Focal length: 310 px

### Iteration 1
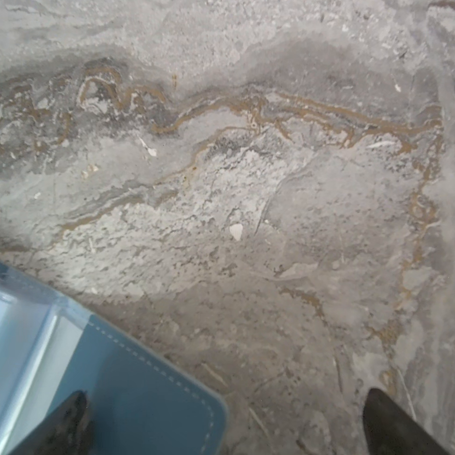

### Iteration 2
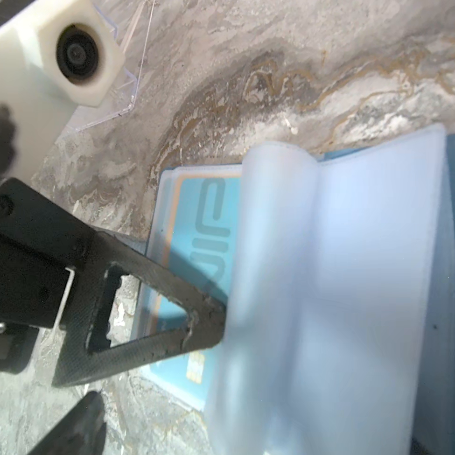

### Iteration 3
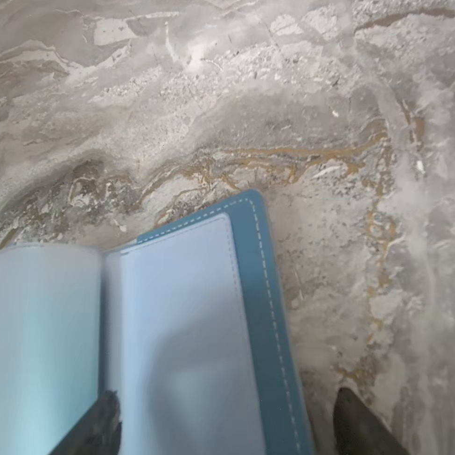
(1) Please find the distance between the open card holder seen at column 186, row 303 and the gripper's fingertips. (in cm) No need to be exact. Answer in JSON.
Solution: {"result_cm": 3}
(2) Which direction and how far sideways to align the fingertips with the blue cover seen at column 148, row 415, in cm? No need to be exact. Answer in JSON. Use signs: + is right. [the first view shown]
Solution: {"right_cm": -2}
